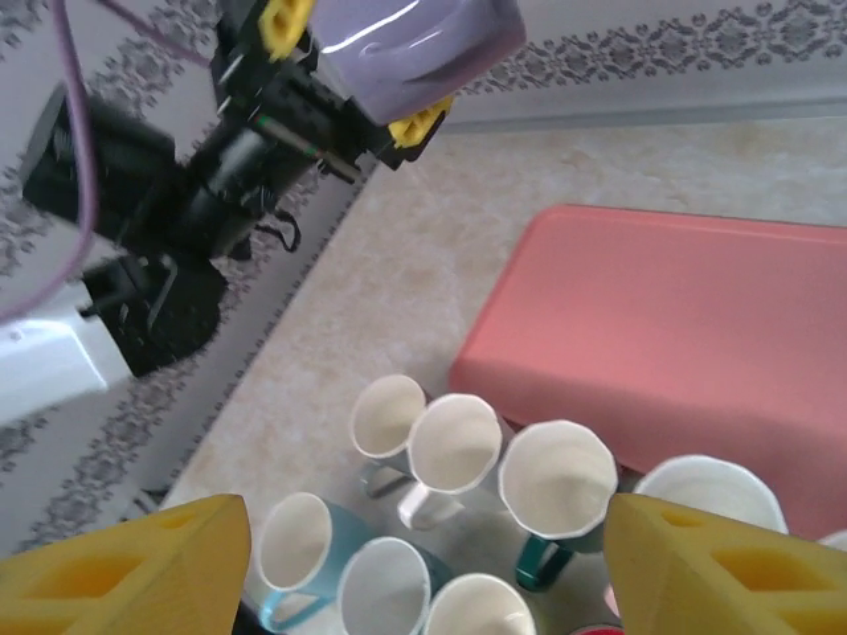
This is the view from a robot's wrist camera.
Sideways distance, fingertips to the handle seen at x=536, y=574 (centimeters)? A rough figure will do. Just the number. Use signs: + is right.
+8
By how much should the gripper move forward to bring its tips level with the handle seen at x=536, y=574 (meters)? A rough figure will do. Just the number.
0.18
